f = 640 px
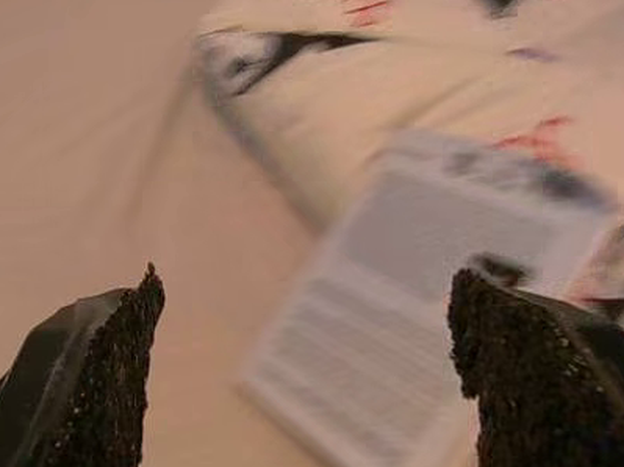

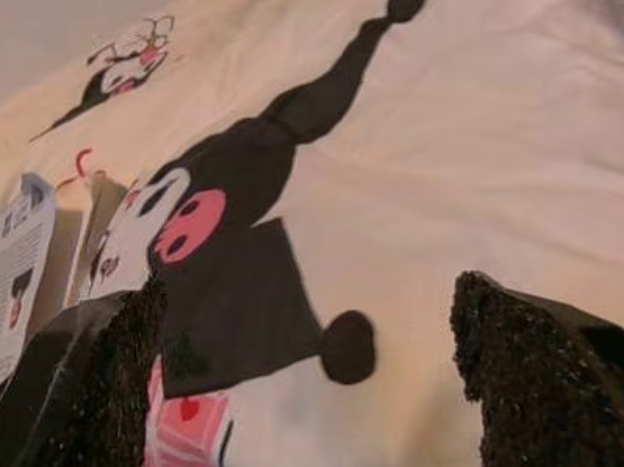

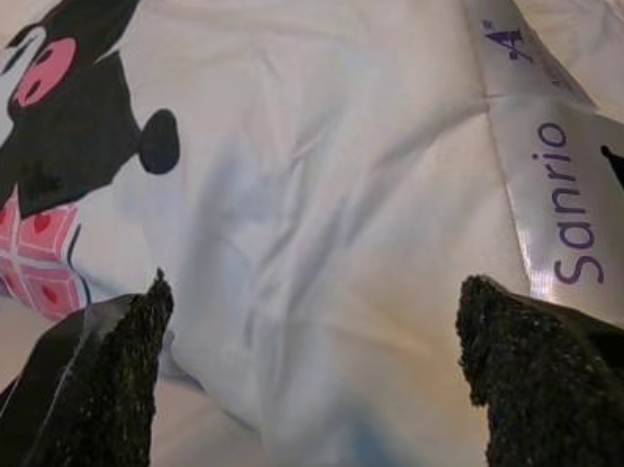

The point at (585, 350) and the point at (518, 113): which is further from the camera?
The point at (518, 113).
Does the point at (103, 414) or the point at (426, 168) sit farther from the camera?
The point at (426, 168).
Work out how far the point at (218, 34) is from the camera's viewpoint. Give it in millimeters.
212 mm.
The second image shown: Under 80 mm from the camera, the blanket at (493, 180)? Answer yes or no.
No.
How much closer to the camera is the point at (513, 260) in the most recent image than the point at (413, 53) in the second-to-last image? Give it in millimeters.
104 mm.
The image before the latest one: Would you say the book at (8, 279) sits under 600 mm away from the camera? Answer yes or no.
Yes.
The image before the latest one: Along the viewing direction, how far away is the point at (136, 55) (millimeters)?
800 mm.
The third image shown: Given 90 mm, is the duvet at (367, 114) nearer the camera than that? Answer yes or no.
No.
